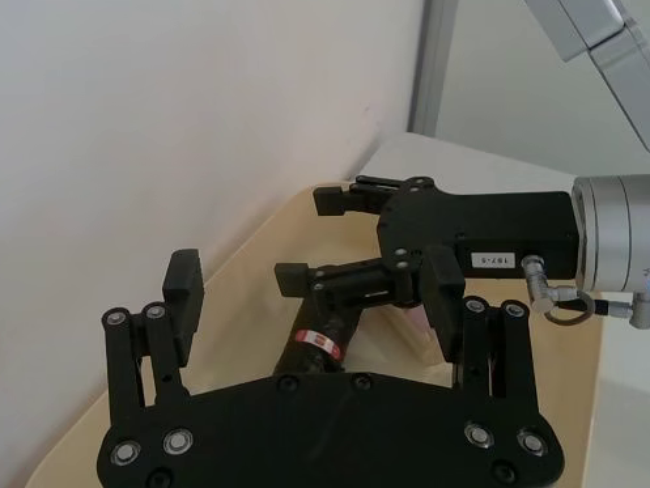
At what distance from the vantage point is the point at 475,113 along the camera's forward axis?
2.258ft

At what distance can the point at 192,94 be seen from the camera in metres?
0.28

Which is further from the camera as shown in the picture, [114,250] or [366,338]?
[366,338]

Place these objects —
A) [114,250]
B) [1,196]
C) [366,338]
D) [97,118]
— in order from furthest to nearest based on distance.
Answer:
[366,338], [114,250], [97,118], [1,196]

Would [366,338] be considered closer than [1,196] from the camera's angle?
No

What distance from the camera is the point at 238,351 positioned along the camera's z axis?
40.3 cm

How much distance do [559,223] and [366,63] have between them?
1.064 feet

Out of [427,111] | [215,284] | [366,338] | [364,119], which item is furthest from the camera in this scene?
[427,111]

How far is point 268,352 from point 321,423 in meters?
0.31

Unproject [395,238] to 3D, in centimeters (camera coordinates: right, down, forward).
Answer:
(3.4, -0.3, 25.5)

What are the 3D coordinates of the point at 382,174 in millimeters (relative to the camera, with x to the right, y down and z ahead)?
(63, -77, 573)

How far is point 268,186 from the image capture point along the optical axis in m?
0.41

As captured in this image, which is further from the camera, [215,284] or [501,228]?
[215,284]

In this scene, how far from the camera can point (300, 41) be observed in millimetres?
372

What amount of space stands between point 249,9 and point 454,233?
182 millimetres

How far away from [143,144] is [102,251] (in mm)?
59

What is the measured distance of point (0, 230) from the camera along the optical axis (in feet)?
0.66

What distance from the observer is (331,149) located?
1.635 feet

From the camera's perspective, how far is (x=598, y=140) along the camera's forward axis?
66.2 centimetres

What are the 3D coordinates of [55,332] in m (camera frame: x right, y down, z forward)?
(-0.134, 0.044, 0.250)

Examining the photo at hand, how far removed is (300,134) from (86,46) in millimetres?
229

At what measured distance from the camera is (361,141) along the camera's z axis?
1.874 ft
